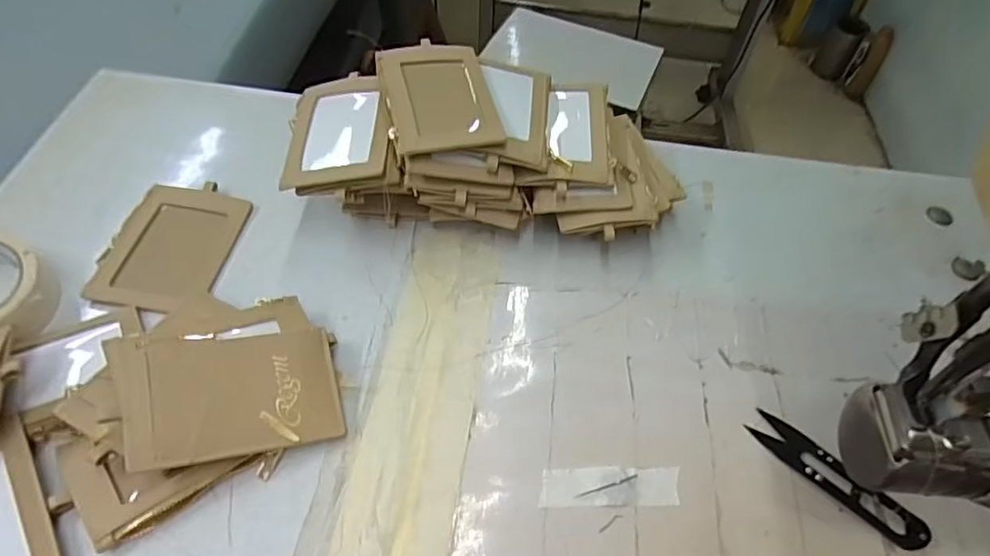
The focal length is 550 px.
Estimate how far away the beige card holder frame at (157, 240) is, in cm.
40.2
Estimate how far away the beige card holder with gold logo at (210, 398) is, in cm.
32.5
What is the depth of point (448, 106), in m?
0.391
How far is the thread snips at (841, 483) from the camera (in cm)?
35.3
